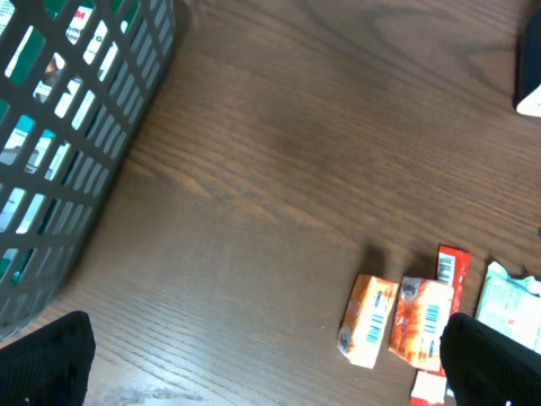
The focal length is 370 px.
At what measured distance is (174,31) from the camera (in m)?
0.365

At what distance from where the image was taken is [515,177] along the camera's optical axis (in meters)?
0.391

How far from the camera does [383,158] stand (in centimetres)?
38.7

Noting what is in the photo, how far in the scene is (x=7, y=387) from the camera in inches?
2.55

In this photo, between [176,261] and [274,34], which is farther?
[274,34]

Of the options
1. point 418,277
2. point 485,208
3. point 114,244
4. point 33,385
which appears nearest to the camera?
point 33,385

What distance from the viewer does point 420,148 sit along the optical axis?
390 mm

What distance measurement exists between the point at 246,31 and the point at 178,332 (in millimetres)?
323

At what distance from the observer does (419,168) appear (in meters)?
0.387

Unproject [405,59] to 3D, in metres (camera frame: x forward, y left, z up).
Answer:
(0.405, -0.148, 0.158)

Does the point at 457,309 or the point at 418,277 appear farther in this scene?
the point at 457,309

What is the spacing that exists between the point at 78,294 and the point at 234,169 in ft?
0.645

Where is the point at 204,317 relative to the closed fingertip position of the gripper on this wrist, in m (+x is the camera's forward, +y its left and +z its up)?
(0.259, 0.062, -0.077)

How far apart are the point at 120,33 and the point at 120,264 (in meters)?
0.213

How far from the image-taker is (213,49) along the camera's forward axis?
396 mm

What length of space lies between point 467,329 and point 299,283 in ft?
0.929

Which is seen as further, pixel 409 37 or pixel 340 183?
pixel 409 37

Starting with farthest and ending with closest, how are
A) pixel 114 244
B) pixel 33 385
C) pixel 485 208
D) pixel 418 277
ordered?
pixel 485 208
pixel 114 244
pixel 418 277
pixel 33 385

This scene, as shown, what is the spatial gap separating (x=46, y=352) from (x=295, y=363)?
1.023ft

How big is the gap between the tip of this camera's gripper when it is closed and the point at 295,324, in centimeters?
27.7

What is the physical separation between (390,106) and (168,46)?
0.239 meters

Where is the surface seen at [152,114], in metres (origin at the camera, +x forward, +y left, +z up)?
(0.381, 0.124, 0.093)

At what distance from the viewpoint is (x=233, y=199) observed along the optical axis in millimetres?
373

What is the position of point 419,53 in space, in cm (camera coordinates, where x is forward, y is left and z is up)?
(40.6, -16.5, 16.5)

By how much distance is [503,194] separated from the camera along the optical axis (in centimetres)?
38.8

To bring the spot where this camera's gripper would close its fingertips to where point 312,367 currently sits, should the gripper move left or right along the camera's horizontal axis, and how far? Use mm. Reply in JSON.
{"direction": "right", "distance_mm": 43}

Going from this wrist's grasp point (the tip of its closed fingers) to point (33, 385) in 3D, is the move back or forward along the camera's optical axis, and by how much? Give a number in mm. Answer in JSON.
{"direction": "back", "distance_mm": 23}
